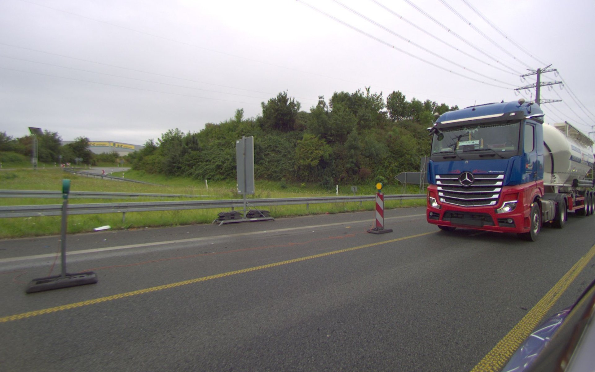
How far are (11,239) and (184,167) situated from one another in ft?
135

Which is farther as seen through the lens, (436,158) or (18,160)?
(18,160)

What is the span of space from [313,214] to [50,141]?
8833 cm

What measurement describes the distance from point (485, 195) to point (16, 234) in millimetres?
12467

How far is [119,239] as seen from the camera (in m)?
7.75

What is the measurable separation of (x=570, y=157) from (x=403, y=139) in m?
31.0

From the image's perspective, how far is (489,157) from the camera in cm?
796

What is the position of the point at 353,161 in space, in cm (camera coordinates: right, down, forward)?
(790, -269, 4076)

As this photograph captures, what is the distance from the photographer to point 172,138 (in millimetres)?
56999

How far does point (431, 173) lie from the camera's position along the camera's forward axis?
918 cm

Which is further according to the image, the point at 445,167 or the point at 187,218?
the point at 187,218

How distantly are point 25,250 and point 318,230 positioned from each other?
7.00 m

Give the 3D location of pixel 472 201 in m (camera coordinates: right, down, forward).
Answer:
(4.86, 0.49, 8.37)

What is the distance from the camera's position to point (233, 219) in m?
10.8

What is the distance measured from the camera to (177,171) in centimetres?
4803

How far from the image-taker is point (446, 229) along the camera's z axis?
981 cm

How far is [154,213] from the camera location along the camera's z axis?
12.9m

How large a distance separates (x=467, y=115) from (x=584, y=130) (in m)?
8.78

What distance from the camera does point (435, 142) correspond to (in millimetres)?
9298

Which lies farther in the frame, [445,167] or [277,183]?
[277,183]

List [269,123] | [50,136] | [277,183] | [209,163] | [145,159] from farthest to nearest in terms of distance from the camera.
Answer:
[50,136] > [145,159] > [269,123] > [209,163] > [277,183]

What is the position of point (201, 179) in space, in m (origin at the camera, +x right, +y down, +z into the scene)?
(-13.19, -0.47, 44.02)

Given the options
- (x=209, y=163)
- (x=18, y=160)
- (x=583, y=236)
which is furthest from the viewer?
(x=18, y=160)
